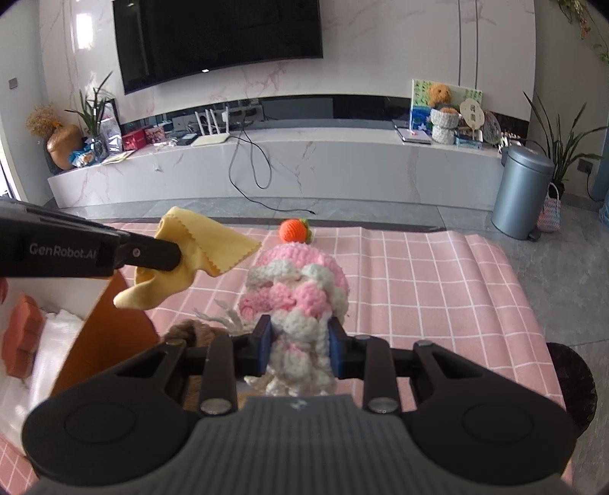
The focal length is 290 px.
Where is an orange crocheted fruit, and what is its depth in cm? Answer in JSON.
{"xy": [292, 231], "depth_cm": 42.7}
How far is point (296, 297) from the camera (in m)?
0.135
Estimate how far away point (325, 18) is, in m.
1.039
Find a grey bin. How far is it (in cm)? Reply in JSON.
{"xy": [527, 174], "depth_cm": 89.2}
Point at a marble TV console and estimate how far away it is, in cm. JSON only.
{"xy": [316, 162], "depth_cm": 129.9}
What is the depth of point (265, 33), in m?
1.049
